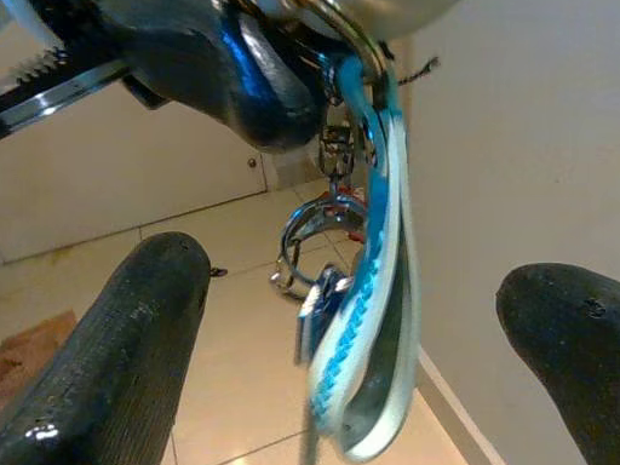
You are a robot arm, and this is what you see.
<question>Find the depth of the surface at (195, 15). No need to be exact.</question>
<answer>Approximately 96 millimeters.</answer>
<question>For this image, determine the depth of the surface at (354, 27). No need to be exact.</question>
<answer>That's 85 millimeters.</answer>
<question>How much distance separates the camera from the surface at (522, 315)? No need to be exact.</question>
<answer>I'd say 92 millimeters.</answer>
<question>Camera distance of the surface at (283, 139)? No need to be exact.</question>
<answer>95 millimeters.</answer>
<question>Which is farther away in this picture, the surface at (546, 45) or the surface at (183, 45)?</question>
<answer>My answer is the surface at (546, 45).</answer>
<question>Would you say the surface at (333, 59) lies more than 48 millimeters from where the camera is?</question>
<answer>yes</answer>
<question>Could you work out the distance between the surface at (195, 15) and the surface at (283, 139)? No need to be exact.</question>
<answer>Close to 30 millimeters.</answer>
